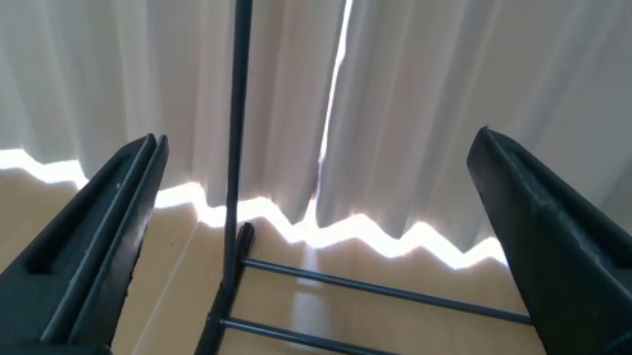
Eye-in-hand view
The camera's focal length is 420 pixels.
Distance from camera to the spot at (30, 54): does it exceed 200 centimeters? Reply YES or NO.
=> NO
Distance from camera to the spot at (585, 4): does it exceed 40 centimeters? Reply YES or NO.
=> YES
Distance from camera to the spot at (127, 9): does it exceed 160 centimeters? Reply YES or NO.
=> NO
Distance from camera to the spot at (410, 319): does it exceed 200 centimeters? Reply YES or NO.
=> NO
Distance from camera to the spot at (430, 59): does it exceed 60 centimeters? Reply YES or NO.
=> YES
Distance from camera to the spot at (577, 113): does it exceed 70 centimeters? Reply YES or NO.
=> YES
